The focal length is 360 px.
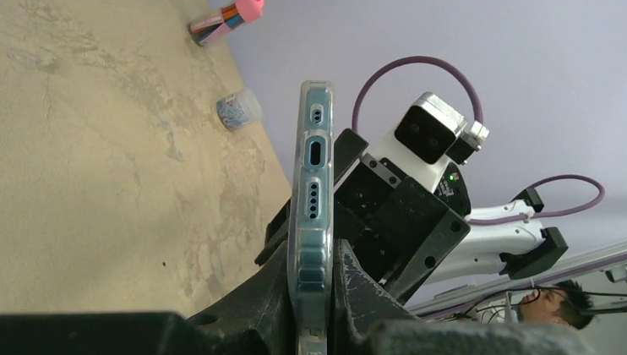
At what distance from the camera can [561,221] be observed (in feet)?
2.466

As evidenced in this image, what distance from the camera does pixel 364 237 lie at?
277 mm

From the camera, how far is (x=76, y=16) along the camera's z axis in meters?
0.393

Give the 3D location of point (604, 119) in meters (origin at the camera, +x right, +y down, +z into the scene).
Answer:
(0.584, -0.116, 0.688)

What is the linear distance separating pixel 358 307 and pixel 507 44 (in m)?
0.776

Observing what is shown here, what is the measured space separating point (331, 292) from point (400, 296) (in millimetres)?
148

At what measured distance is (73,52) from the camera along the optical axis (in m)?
0.369

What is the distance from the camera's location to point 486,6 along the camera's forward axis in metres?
0.686

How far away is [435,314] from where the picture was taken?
84.9 centimetres

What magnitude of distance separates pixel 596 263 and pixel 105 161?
0.924 metres

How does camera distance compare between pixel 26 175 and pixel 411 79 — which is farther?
pixel 411 79

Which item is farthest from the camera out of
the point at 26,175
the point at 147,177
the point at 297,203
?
the point at 147,177

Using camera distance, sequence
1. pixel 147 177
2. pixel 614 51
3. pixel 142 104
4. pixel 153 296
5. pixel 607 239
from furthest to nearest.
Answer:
1. pixel 607 239
2. pixel 614 51
3. pixel 142 104
4. pixel 147 177
5. pixel 153 296

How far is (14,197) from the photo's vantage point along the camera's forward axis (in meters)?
0.266

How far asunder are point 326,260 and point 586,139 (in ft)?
2.716

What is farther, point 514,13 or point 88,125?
point 514,13

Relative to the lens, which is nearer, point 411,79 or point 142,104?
point 142,104

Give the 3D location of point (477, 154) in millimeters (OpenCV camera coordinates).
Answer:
(351, -49, 753)

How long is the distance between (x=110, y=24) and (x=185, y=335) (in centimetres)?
49.7

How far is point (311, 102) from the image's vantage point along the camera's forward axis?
0.113 m

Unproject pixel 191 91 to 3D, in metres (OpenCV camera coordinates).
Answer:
(-0.183, -0.128, 0.559)

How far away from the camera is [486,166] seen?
29.75 inches

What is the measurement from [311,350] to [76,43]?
0.403 metres
